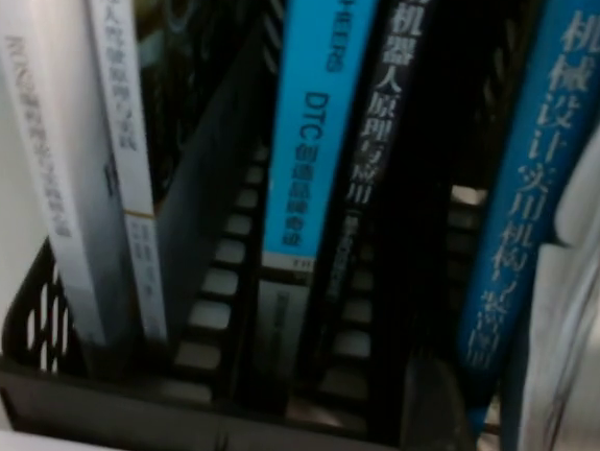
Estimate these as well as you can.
Distance of the spot at pixel (578, 4) from the lens? Use millimetres. Format: JSON
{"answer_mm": 148}

Depth comparison between the spot at pixel (61, 381) and the spot at pixel (87, 298): which is farther? Format: JSON
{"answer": "spot at pixel (87, 298)"}

Of the book at (522, 203) and the spot at pixel (123, 339), which one is farther from the camera? Format: JSON
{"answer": "spot at pixel (123, 339)"}

Give me the depth of the spot at pixel (27, 232). Use millimetres. Format: JSON
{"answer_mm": 362}

Find the distance between the spot at pixel (298, 168) and the camera. Use millimetres. Format: JSON
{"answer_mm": 193}

